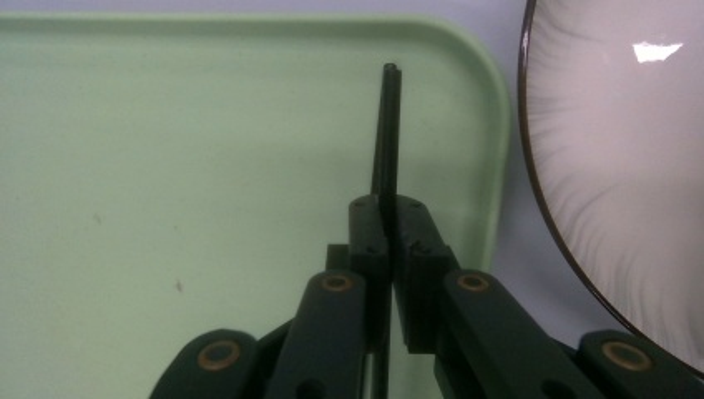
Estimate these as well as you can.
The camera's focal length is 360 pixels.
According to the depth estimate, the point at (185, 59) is 5.5 inches from the camera.
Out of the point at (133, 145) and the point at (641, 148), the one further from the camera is the point at (133, 145).
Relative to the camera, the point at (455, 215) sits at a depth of 4.9 inches.
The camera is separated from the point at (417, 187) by 4.8 inches.
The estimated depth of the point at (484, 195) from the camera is 4.7 inches.
